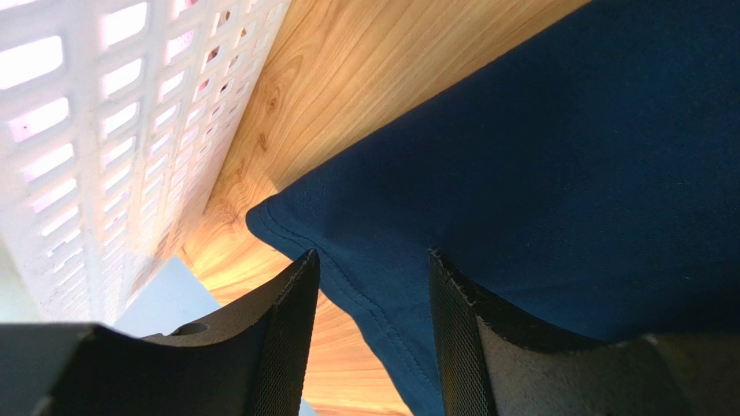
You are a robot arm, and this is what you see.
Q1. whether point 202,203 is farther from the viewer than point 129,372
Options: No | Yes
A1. Yes

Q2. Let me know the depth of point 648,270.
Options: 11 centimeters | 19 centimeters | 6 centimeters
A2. 11 centimeters

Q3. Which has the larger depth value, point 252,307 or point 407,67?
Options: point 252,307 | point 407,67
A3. point 407,67

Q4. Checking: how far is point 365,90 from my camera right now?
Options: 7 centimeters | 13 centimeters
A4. 13 centimeters

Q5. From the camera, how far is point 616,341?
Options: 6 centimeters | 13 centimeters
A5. 13 centimeters

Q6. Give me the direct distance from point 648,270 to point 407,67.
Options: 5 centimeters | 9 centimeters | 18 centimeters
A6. 9 centimeters

